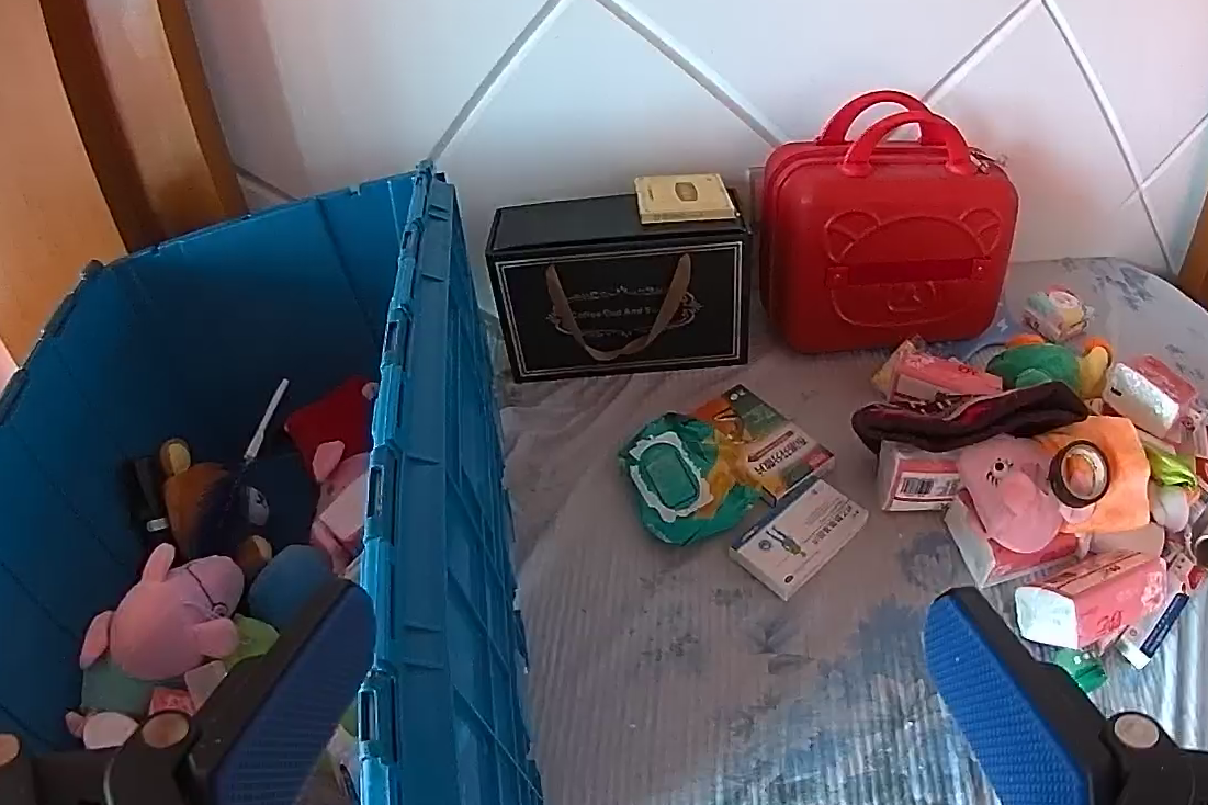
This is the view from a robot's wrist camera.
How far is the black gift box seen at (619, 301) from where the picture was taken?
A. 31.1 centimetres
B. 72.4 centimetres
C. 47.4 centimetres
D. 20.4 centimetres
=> B. 72.4 centimetres
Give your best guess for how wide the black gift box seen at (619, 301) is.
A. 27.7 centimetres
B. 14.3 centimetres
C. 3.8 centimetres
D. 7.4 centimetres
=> A. 27.7 centimetres
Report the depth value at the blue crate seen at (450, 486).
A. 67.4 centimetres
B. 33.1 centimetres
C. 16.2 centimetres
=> B. 33.1 centimetres
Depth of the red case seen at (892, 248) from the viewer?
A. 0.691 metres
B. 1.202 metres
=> A. 0.691 metres
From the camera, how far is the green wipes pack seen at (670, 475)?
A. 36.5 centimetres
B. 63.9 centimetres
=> B. 63.9 centimetres
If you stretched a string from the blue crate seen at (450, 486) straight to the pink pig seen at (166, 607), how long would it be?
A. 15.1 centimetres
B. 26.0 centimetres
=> B. 26.0 centimetres
